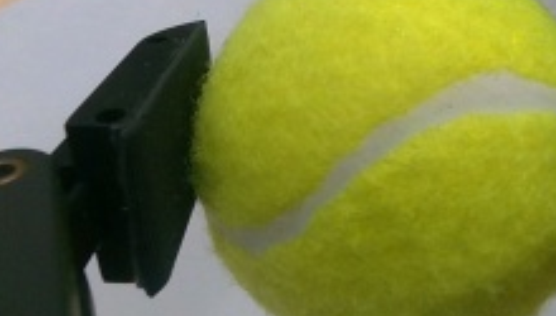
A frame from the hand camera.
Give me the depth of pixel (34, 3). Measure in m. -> Close to 0.404 meters.
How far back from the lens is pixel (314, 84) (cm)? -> I'd say 7.7 centimeters.
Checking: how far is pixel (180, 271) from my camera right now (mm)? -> About 296 millimeters from the camera.
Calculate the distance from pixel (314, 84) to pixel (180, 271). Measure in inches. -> 9.3 inches or so.
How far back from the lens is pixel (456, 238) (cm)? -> It's about 7.3 centimeters away.
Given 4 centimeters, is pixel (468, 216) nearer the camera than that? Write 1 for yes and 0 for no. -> 0
